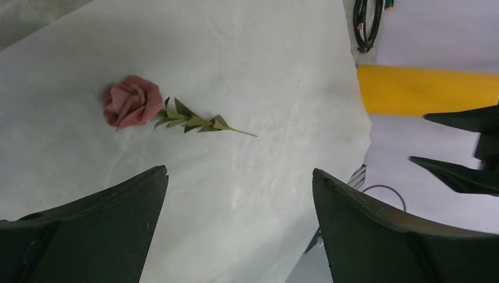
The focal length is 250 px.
Verify: width of the mauve rose @ (134, 99) > 90 millimetres? Answer: no
Find the distance between the mauve rose @ (134, 99) and the camera. No need to be exact. Say it as you would aloud. Answer: two hundred ten millimetres
